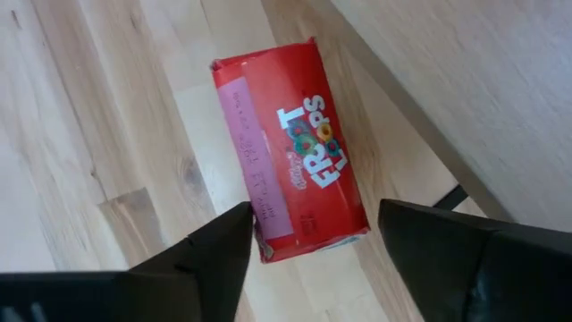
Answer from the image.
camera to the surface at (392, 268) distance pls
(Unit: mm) 223 millimeters
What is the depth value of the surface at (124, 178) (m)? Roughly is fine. 0.22 meters
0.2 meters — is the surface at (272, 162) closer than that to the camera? yes
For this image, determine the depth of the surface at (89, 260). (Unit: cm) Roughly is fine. 22 centimeters
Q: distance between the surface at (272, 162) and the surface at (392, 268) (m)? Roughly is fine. 0.18 meters
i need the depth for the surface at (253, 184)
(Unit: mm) 96 millimeters
